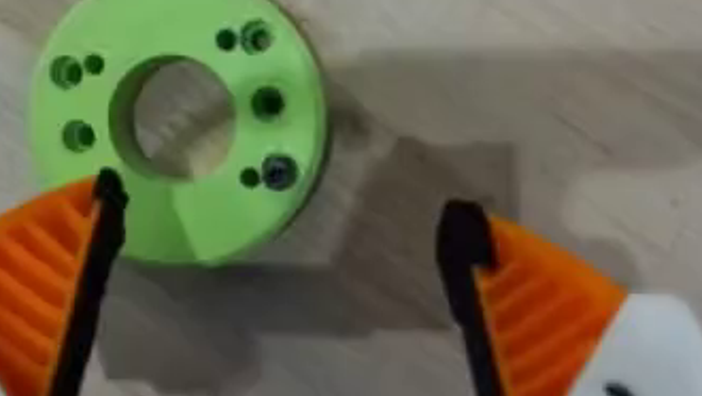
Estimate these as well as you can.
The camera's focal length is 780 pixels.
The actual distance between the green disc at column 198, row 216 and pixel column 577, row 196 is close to 11 centimetres.
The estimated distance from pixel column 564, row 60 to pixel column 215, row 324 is 13 centimetres.
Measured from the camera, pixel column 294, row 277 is 24 centimetres away.
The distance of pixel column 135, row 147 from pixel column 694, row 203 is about 17 centimetres.
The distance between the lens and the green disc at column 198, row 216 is 22 centimetres.
